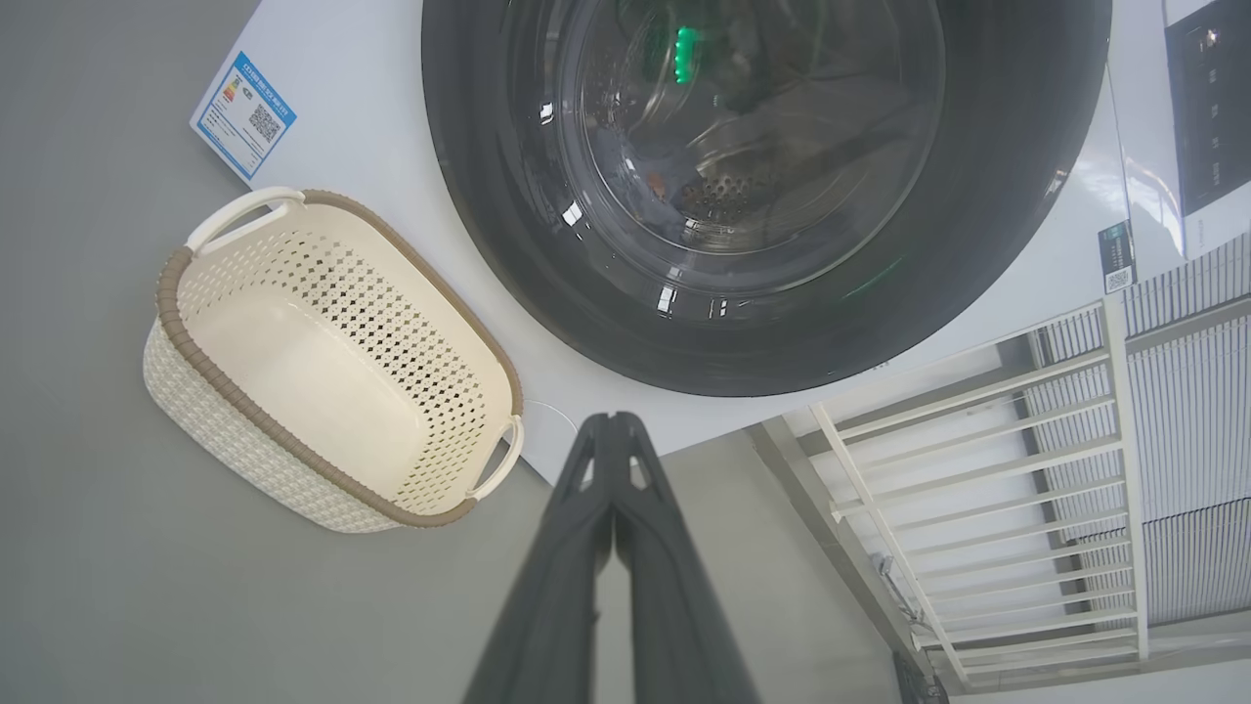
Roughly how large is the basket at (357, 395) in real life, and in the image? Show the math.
Real size ≈ 27.6 cm
Endpoints: (189, 237), (474, 504)
Size in pixels = √((474 − 189)² + (504 − 237)²) = 391 px
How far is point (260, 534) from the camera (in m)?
0.37
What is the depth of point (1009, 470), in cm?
132.7
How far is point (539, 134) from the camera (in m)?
0.38
